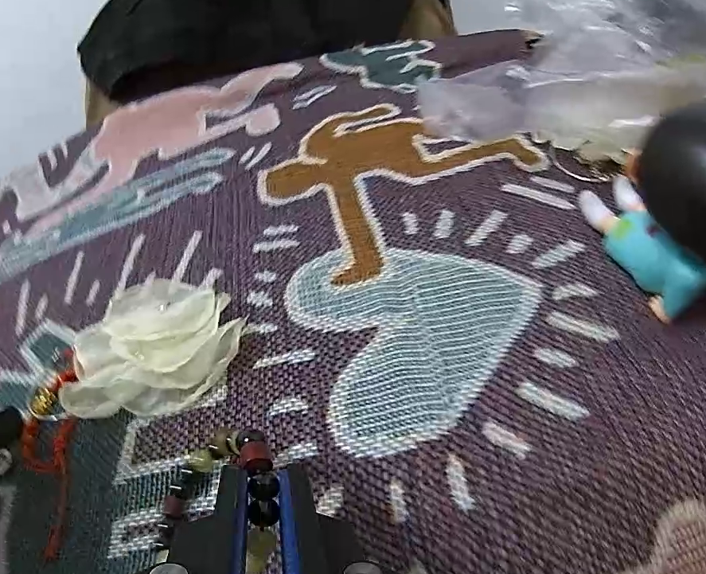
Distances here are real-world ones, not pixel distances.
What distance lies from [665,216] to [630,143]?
0.071 metres

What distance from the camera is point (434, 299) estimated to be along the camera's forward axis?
20.9cm

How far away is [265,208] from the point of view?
0.289 m

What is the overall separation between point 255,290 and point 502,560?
0.165m

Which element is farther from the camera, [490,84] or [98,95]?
[98,95]

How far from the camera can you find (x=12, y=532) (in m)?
0.153

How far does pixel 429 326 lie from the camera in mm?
199

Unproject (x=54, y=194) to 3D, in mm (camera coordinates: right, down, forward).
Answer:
(-279, -98, 403)

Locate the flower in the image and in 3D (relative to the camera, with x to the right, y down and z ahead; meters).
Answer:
(157, 350), at (-0.081, 0.026, 0.191)

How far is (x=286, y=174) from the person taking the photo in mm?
313

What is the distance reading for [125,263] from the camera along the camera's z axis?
28.2 centimetres

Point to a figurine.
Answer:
(690, 223)

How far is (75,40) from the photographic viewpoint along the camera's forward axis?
4.368 feet

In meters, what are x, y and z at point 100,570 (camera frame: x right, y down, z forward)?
(-0.089, 0.102, 0.139)

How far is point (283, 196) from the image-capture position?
294 millimetres

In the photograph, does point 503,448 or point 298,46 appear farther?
point 298,46

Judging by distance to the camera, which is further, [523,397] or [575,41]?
[575,41]

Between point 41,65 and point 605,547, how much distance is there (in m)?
1.880

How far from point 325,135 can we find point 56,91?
159.6 centimetres

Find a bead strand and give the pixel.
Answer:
(244, 454)
